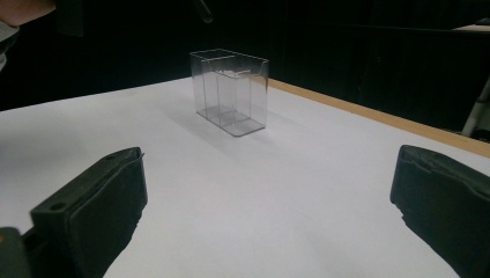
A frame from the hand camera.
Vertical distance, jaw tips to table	11.1 cm
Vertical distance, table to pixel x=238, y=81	8.0 cm
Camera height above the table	17.0 cm
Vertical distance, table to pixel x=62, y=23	15.0 cm
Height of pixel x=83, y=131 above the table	0.0 cm
